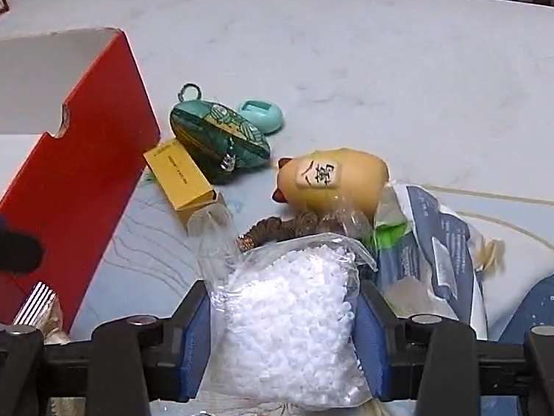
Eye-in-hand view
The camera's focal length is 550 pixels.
Question: Putting the yellow chicken-shaped toy into the spot the green pouch currently occupies means moving it which way in the image, left or right?
Answer: Left.

Question: If a flashlight at the green pouch were aimed straight at the yellow chicken-shaped toy, which way across the photo would its beam point, left or right?
Answer: Right.

Question: Sliding the camera sideways to centre the small yellow carton seen at (182, 179), which way should it move, right or left?
Answer: Left.

